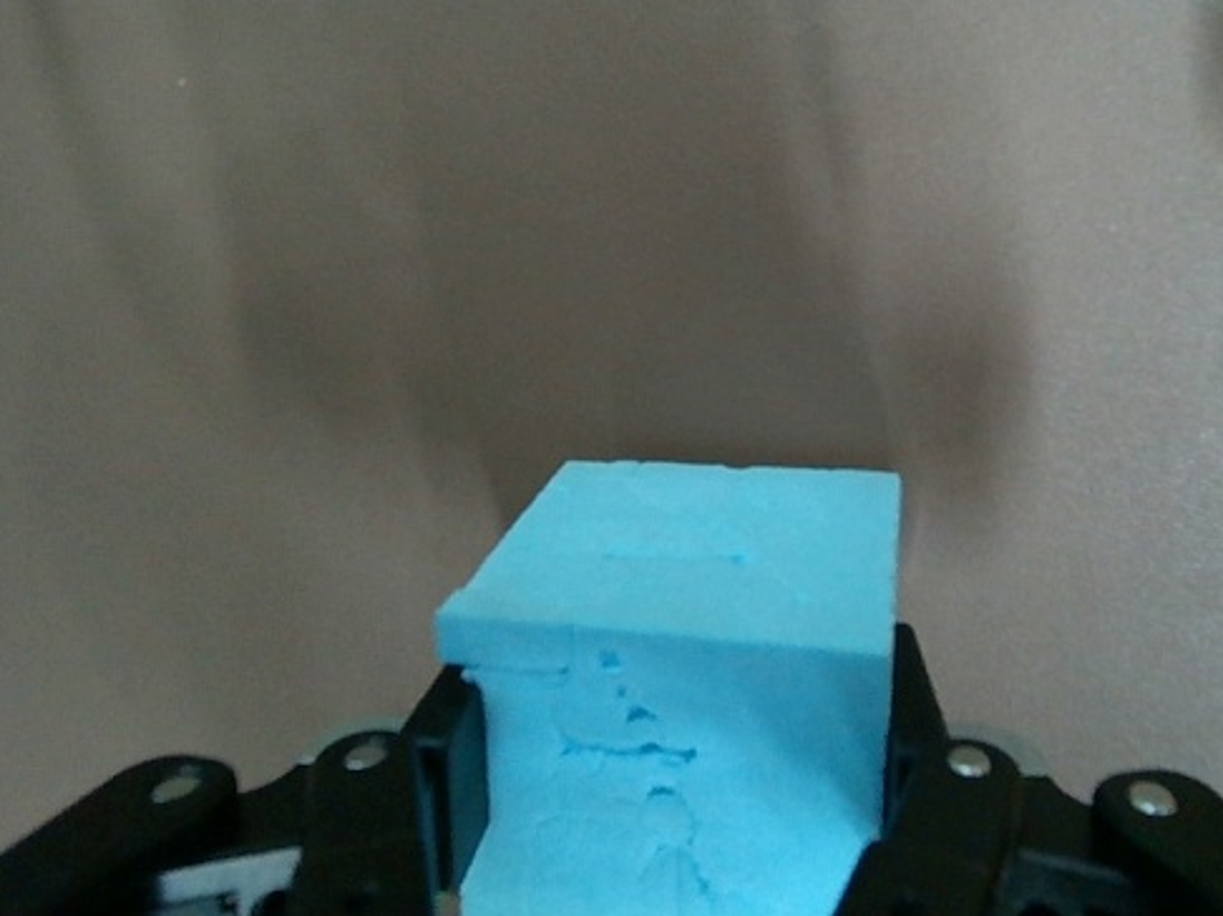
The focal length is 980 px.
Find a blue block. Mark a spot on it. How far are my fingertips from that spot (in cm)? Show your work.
Where the fingertips would meet: pixel (694, 701), depth ≈ 16.4 cm
Blue block: pixel (673, 635), depth ≈ 12.5 cm
Ahead = object depth - fingertip depth = 12.5 - 16.4 = -3.9 cm
Right of the fingertips ≈ 0.0 cm
Down from the fingertips ≈ -2.4 cm
Straight-line distance = sqrt(ahead^2 + right^2 + down^2) = sqrt((-3.9)^2 + 0.0^2 + (-2.4)^2) = 4.6 cm
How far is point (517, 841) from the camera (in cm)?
13.2
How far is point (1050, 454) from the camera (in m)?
0.170
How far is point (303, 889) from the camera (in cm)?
8.5
